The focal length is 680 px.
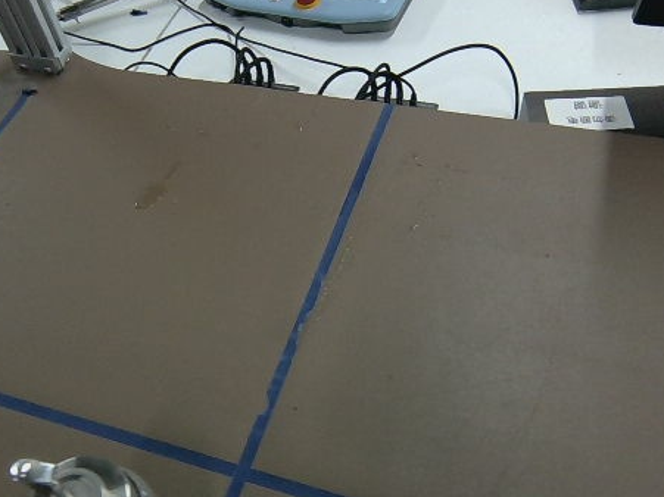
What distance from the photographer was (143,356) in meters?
0.534

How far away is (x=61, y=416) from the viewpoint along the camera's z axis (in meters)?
0.504

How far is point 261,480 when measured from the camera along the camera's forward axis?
466mm

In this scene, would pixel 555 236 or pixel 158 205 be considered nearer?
pixel 555 236

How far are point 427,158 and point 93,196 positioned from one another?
0.321 meters

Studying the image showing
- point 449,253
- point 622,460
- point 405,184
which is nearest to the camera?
point 622,460

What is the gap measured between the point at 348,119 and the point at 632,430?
384 mm

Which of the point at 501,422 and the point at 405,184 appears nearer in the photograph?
the point at 501,422

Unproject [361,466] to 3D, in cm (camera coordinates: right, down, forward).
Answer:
(2.0, 15.2, 46.9)

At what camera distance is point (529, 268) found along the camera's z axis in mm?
565

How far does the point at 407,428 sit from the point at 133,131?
1.383 feet

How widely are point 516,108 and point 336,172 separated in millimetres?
285

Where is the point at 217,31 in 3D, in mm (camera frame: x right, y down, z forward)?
(-162, -306, 968)

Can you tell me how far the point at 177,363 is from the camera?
1.733ft

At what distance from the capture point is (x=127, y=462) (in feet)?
1.572

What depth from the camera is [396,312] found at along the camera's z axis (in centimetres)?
54.6

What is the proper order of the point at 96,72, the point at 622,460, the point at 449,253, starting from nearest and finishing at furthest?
the point at 622,460 → the point at 449,253 → the point at 96,72

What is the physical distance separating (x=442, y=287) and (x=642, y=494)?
20.3cm

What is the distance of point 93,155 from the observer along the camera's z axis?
2.245 ft

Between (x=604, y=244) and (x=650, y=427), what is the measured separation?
16.0 centimetres

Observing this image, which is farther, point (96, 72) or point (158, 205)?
point (96, 72)

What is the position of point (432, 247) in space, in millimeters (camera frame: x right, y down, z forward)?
(84, 0, 584)

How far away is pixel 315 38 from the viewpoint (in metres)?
0.941
